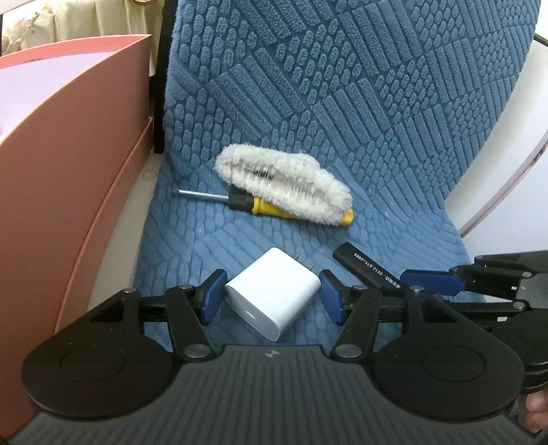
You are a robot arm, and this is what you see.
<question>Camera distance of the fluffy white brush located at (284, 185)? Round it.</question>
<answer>7 inches.</answer>
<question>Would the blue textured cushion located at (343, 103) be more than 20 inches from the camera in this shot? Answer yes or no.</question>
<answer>No.</answer>
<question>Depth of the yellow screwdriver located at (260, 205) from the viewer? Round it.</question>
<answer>8 inches.</answer>
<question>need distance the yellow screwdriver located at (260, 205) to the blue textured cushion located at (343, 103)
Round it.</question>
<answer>4 inches.</answer>
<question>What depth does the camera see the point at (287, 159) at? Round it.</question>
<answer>7 inches.</answer>
